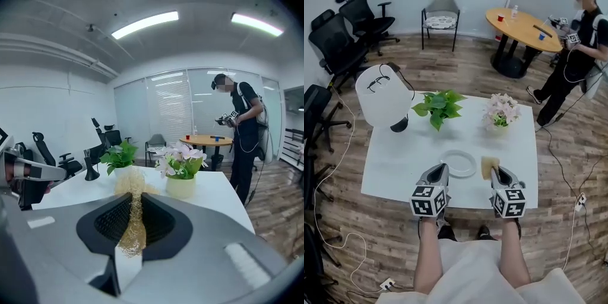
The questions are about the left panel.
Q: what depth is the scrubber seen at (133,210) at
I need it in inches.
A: 3.8
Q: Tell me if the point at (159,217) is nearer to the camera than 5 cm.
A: no
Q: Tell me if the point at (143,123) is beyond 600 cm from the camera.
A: no
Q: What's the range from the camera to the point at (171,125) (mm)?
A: 2152
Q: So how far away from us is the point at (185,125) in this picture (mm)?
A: 2051
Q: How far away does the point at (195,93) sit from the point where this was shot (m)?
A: 1.758
